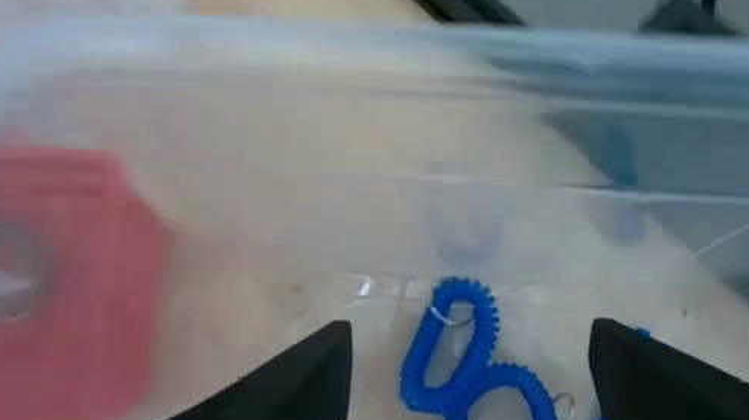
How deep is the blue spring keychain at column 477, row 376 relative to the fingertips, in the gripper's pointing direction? 9.3 centimeters from the fingertips.
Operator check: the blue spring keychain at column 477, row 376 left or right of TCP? Right for the blue spring keychain at column 477, row 376.
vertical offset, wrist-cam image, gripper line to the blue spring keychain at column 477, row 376 Offset is 7.3 centimeters down.
